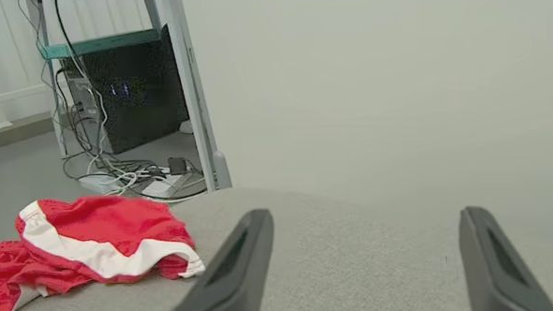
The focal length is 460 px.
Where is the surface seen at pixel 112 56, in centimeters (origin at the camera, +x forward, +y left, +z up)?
(239.9, 77.2, 46.8)

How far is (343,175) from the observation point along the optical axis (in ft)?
3.227

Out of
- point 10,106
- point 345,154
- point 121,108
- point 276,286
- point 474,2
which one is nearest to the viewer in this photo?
point 276,286

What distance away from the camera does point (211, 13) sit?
109.4cm

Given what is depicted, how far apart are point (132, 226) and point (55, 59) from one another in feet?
6.657

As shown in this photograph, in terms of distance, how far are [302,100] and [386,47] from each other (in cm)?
24.6

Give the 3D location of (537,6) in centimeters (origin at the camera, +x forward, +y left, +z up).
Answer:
(60.4, -36.1, 21.1)

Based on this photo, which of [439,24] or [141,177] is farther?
[141,177]

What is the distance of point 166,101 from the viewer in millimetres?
2654

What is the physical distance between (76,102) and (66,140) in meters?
0.250

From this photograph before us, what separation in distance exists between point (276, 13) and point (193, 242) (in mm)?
587

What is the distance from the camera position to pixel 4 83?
10.094 ft

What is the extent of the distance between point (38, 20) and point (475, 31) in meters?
2.014

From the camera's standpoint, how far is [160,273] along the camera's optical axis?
1.494 ft

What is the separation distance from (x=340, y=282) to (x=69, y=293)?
0.259 meters

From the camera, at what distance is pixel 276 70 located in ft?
3.325

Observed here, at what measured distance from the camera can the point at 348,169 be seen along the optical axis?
38.15 inches

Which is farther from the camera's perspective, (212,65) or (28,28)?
(28,28)

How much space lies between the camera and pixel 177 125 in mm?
2701

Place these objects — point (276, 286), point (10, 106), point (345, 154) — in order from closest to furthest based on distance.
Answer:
point (276, 286) → point (345, 154) → point (10, 106)

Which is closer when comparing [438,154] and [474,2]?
[474,2]

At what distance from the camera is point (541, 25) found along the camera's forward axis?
608 millimetres

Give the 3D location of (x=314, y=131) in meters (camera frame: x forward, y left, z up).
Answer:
(1.000, -0.082, 0.051)
